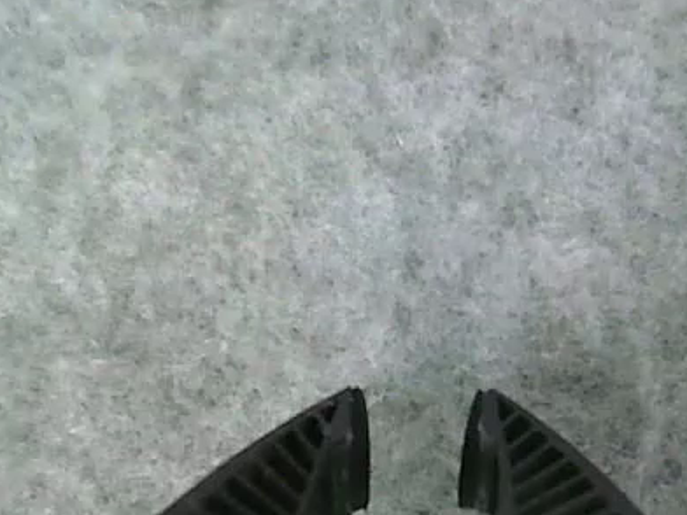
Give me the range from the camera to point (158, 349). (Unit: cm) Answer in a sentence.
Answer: Relative to the camera, point (158, 349) sits at a depth of 14.3 cm.
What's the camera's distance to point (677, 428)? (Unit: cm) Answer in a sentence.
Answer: Along the camera's viewing axis, point (677, 428) is 13.1 cm out.
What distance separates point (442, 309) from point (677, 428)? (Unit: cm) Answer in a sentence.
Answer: The actual distance between point (442, 309) and point (677, 428) is close to 4.5 cm.
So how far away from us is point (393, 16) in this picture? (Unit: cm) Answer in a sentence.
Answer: The camera is separated from point (393, 16) by 14.6 cm.
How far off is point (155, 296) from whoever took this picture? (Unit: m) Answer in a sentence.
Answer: Seen from the camera, point (155, 296) lies at a depth of 0.144 m.
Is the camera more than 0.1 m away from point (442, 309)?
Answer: Yes
